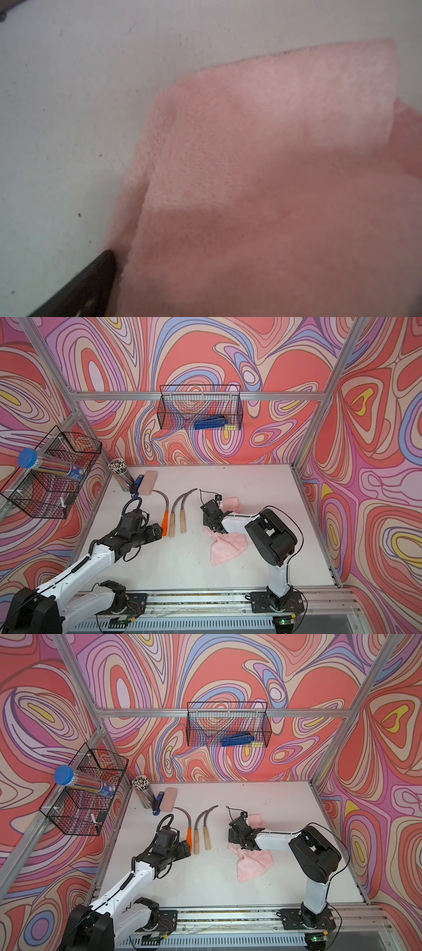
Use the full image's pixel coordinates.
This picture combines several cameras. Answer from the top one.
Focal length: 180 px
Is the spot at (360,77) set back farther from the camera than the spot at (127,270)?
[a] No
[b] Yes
[b]
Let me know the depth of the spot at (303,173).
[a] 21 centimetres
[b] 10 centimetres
[b]
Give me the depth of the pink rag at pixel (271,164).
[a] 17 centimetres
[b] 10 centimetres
[b]
